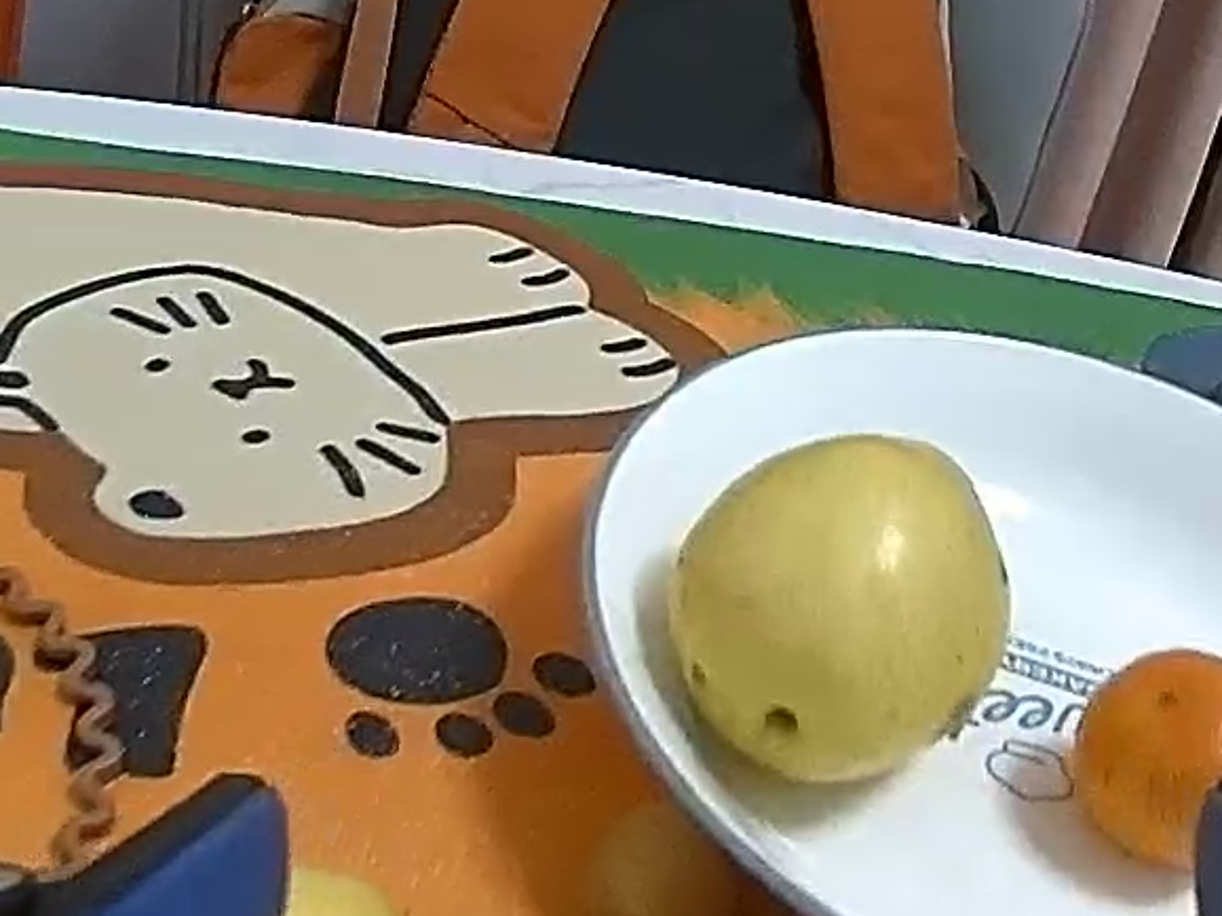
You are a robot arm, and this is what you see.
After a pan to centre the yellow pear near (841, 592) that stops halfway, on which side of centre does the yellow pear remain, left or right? right
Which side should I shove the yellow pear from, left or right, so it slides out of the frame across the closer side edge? left
